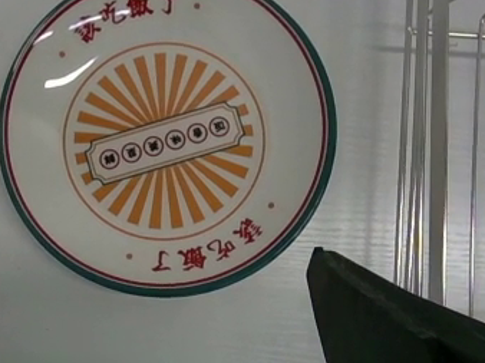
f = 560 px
The left/right displacement of the plate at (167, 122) relative to the tool tip is 1 cm right.
The fingertips would draw level with the plate after a forward move of 18 cm.
